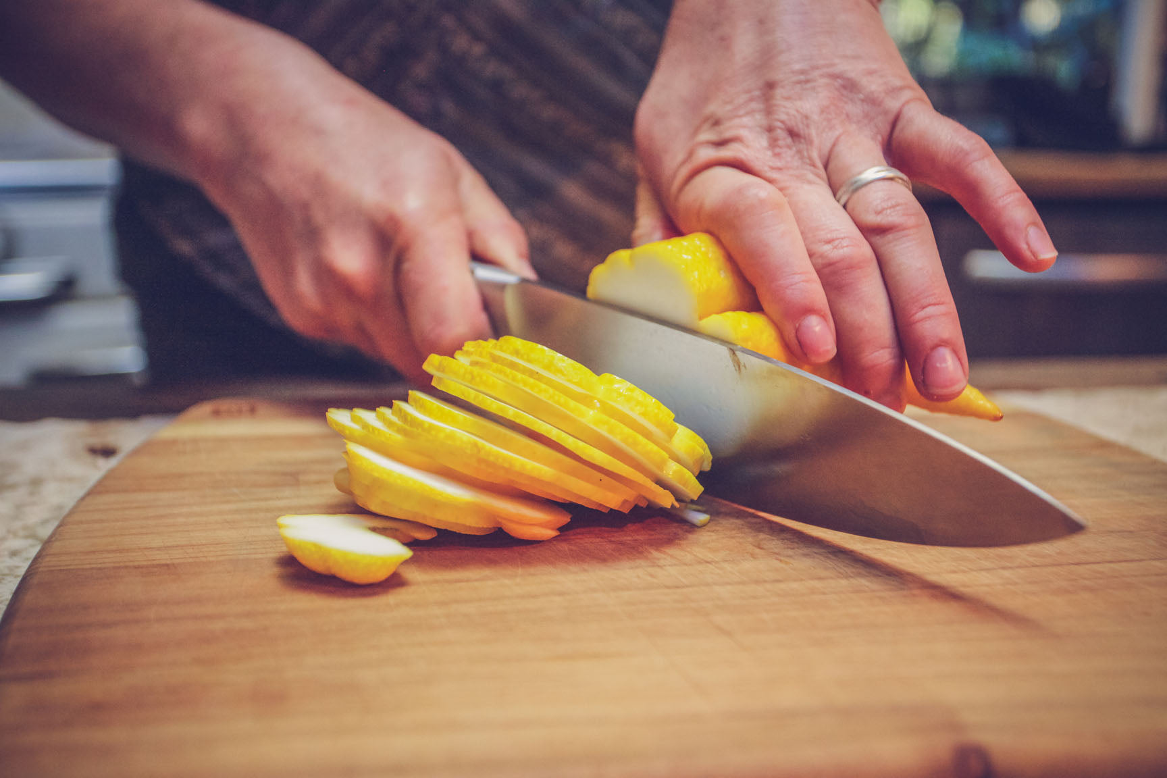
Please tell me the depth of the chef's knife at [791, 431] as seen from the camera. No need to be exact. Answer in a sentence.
The z-distance from the camera to the chef's knife at [791, 431] is 300 mm.
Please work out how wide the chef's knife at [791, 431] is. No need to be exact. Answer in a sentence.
The width of the chef's knife at [791, 431] is 44 mm.
